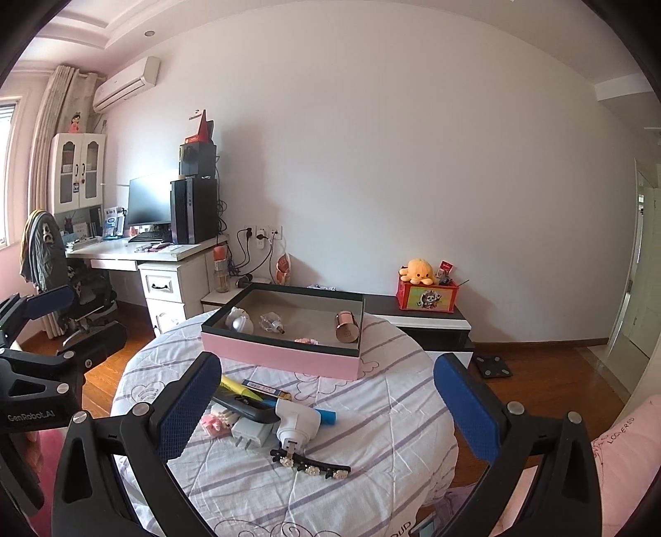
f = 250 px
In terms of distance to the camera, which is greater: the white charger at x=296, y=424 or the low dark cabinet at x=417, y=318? the low dark cabinet
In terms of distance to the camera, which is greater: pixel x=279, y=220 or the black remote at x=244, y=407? pixel x=279, y=220
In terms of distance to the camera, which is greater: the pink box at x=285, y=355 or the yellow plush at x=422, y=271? the yellow plush
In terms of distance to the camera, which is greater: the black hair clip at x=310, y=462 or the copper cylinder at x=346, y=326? the copper cylinder
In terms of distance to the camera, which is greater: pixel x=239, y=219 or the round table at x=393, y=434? pixel x=239, y=219
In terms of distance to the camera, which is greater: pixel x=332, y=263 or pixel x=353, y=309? pixel x=332, y=263
